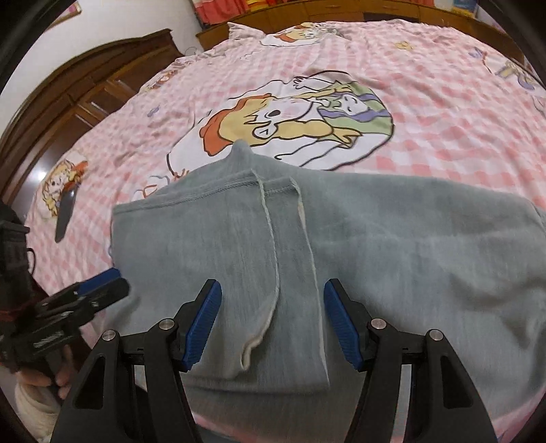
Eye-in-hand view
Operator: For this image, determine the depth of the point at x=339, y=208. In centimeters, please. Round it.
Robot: 13 centimeters
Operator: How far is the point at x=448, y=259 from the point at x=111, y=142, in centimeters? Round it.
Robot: 76 centimeters
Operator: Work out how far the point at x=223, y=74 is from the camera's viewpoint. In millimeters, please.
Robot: 425 millimeters
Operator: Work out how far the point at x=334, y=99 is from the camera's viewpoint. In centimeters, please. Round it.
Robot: 23 centimeters
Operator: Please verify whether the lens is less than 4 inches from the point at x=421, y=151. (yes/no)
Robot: no
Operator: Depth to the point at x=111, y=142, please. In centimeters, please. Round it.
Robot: 47 centimeters
